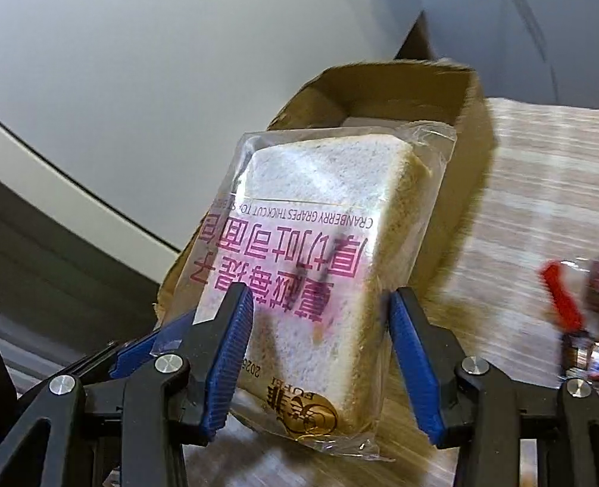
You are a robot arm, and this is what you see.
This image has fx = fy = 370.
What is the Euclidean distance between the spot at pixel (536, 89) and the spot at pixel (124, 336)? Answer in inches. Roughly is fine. 35 inches
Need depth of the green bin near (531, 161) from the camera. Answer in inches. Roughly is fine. not in this picture
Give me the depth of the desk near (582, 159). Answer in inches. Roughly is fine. 8 inches
